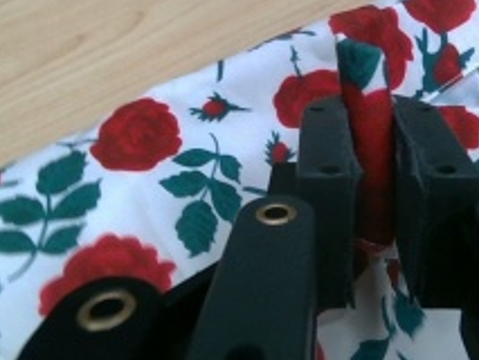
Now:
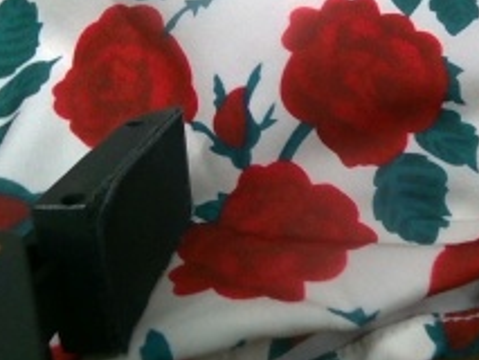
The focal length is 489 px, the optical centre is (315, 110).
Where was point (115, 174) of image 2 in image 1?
on the gripper
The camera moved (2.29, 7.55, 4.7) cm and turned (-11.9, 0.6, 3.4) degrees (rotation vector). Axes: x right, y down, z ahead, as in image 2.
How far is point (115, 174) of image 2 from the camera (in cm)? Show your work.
In image 1: it moves with the camera, so can't triangulate
Depth by eye ≈ 6.5 cm
